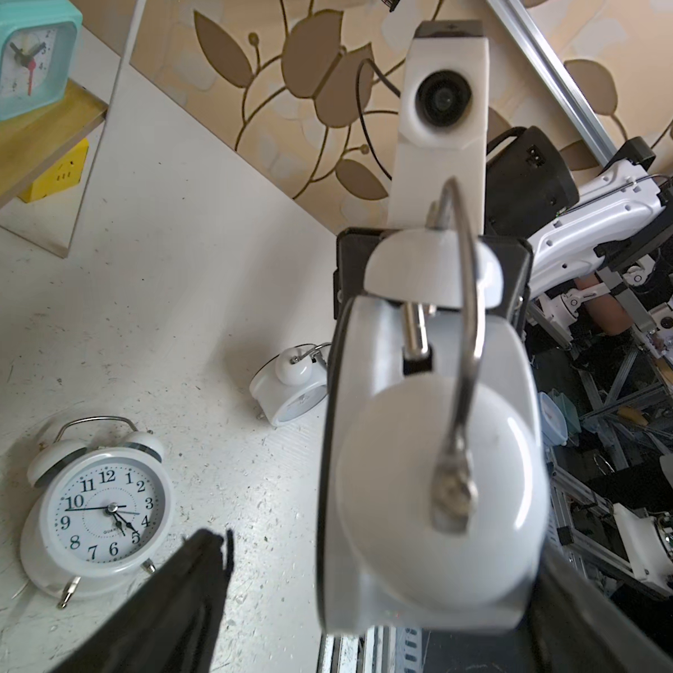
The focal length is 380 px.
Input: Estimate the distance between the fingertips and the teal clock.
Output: approximately 28 cm
